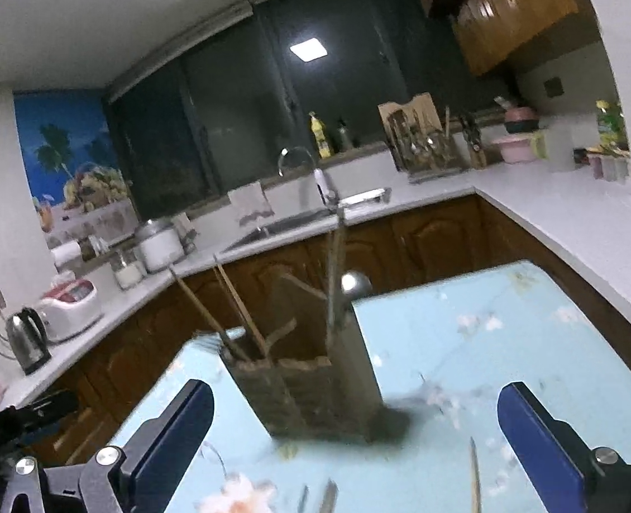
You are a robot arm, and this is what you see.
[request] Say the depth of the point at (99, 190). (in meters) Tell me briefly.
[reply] Its depth is about 2.015 metres.
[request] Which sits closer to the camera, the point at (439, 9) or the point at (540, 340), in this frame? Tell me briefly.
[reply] The point at (540, 340) is nearer.
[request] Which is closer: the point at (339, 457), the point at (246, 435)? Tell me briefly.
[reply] Should be the point at (339, 457).
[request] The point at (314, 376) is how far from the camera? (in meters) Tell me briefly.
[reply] 0.320 metres from the camera.
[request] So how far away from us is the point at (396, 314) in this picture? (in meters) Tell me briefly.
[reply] 0.578 metres, roughly.
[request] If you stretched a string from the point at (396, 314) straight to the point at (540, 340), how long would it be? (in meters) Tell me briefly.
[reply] Just about 0.260 metres.
